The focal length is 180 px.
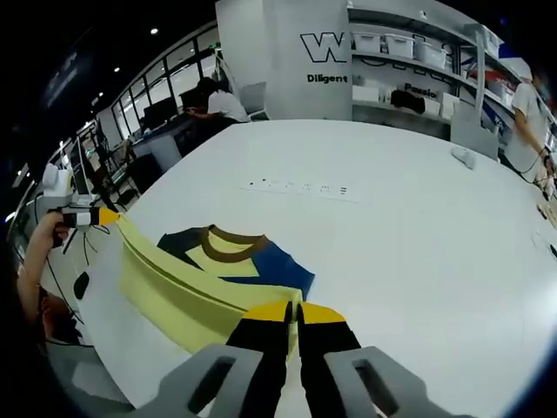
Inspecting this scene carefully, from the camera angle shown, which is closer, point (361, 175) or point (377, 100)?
point (361, 175)

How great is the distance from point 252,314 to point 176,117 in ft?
10.599

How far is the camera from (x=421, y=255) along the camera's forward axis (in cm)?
25.3

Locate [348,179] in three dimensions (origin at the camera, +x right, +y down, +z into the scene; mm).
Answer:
(147, -93, 427)

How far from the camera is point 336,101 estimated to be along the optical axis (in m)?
2.018

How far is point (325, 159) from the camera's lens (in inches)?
20.14

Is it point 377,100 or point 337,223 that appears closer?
point 337,223

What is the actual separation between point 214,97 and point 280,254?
6.589ft

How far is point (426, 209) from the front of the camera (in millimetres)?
324

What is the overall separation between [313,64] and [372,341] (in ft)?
8.704

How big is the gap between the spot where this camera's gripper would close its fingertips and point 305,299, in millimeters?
128

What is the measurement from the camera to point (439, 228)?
282 millimetres

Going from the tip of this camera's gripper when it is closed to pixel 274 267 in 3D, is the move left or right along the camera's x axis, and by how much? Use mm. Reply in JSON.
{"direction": "left", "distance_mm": 33}

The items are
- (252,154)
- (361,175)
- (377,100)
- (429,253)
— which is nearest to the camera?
(429,253)

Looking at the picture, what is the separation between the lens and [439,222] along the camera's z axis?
11.54 inches

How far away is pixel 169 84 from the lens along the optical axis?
257.9 cm

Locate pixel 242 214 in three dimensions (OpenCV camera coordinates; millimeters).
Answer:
(-98, -7, 384)

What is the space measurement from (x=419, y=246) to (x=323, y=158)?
36.2 centimetres

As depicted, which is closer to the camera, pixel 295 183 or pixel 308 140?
pixel 295 183

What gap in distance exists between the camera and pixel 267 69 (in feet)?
5.913

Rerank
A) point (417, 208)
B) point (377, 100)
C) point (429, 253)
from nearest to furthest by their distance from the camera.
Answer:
point (429, 253)
point (417, 208)
point (377, 100)

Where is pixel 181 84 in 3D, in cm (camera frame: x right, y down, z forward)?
(-224.7, -281.6, 259.3)

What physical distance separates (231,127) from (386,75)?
2.086 m

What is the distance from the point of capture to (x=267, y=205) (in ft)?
1.295

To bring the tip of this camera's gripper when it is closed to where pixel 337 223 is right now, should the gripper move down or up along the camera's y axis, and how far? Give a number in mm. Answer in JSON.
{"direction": "up", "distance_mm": 45}

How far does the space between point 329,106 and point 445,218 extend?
2.344m

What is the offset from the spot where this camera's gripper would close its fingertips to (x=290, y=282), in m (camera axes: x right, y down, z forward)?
(-0.009, 0.038, 0.128)
